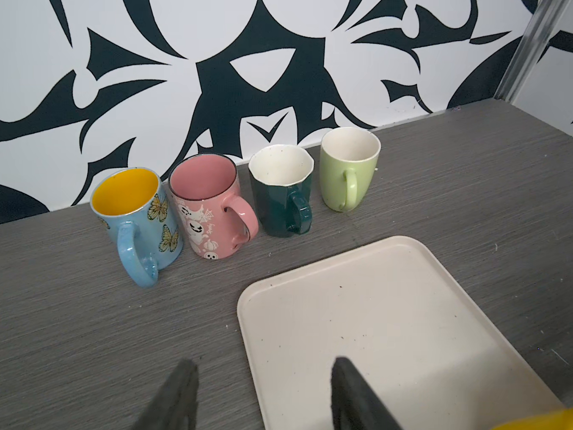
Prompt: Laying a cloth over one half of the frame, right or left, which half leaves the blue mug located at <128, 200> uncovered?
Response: Right.

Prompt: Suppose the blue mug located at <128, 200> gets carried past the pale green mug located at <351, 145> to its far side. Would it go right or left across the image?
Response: Right.

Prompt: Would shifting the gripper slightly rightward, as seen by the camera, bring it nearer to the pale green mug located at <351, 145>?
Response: Yes.

